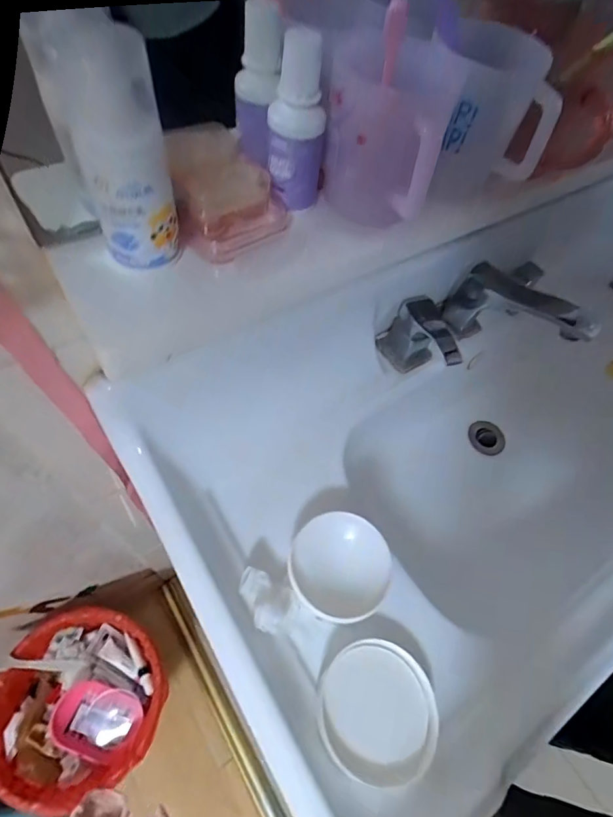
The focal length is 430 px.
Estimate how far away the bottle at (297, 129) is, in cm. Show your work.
Edge pixels: (297, 26), (297, 210)
Real size ≈ 11.9 cm
Size in the image = 210 - 26 = 184 px
Depth = focal length * real size / size in the image = 430 * 11.9 / 184 = 27.8 cm
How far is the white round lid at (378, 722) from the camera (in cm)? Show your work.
Edge pixels: (376, 638), (376, 787)
Real size ≈ 13.1 cm
Size in the image = 787 - 638 = 149 px
Depth = focal length * real size / size in the image = 430 * 13.1 / 149 = 37.8 cm
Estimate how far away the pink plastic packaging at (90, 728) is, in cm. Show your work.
Edge pixels: (53, 708), (133, 742)
Real size ≈ 16.0 cm
Size in the image = sqrt((133 - 53)^2 + (742 - 708)^2) = 87 px
Depth = focal length * real size / size in the image = 430 * 16.0 / 87 = 79.1 cm
